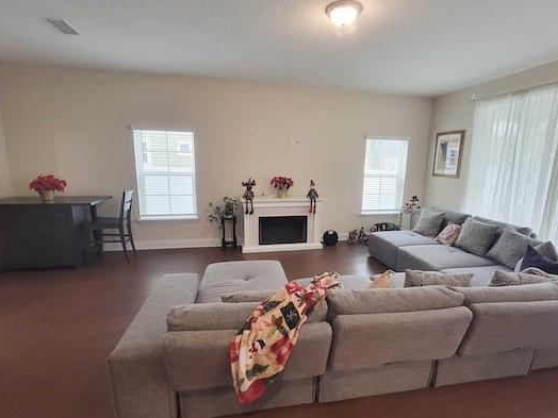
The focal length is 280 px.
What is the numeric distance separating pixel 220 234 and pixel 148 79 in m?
2.55

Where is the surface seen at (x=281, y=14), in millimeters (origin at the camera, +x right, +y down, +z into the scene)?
(29, -1583, 2291)

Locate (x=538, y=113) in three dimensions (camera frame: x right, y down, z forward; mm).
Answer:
(3106, -1145, 3191)

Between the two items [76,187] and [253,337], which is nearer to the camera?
[253,337]

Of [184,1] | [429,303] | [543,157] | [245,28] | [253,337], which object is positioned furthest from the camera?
[543,157]

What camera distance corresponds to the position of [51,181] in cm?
368

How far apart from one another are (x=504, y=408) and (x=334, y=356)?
3.70 feet

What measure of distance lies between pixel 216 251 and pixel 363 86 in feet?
11.6

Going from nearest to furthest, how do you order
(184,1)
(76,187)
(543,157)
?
(184,1) → (543,157) → (76,187)

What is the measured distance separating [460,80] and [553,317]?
3569 mm

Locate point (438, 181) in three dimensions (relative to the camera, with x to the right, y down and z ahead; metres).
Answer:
(2.88, -0.50, 4.89)

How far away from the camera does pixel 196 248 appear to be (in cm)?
465

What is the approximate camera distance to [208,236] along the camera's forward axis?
15.5 feet

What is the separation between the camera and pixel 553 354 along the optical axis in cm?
180

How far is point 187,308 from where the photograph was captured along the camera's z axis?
1402 millimetres

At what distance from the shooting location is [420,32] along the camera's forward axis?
2.49 m

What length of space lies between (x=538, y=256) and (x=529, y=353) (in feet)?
2.83

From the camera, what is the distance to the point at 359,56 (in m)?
3.16

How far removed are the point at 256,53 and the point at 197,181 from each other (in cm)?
215

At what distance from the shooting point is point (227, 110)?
443cm

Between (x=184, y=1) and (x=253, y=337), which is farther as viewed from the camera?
(x=184, y=1)

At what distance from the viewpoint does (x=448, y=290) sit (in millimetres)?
1554
